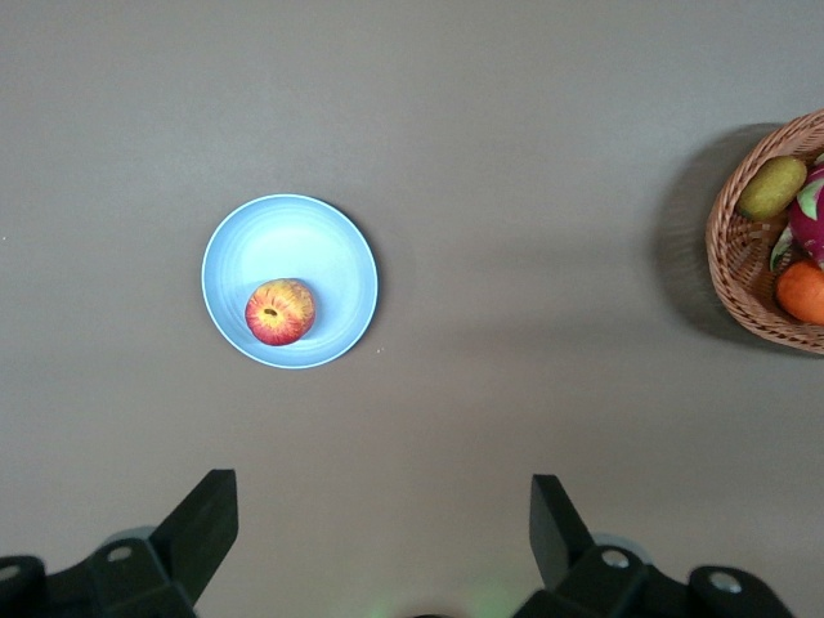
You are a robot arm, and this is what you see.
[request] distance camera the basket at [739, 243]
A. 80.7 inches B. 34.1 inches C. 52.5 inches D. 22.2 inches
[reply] D.
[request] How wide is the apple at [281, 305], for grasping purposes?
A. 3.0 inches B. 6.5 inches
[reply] A.
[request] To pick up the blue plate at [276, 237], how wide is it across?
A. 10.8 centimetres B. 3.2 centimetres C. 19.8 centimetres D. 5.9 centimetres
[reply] C.
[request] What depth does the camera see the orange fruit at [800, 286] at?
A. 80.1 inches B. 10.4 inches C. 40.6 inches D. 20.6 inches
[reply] D.
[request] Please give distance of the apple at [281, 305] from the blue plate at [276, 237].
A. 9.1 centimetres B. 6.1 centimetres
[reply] A.
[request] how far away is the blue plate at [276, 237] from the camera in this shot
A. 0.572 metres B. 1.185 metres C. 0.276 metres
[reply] A.
